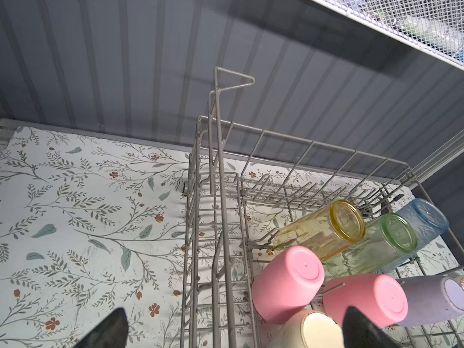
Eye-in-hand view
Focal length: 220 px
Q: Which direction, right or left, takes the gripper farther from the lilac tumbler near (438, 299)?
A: Left
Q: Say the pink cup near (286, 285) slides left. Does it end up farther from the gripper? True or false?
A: False
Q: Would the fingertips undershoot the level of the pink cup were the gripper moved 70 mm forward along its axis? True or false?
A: True
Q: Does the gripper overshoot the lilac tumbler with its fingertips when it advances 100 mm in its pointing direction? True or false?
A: False
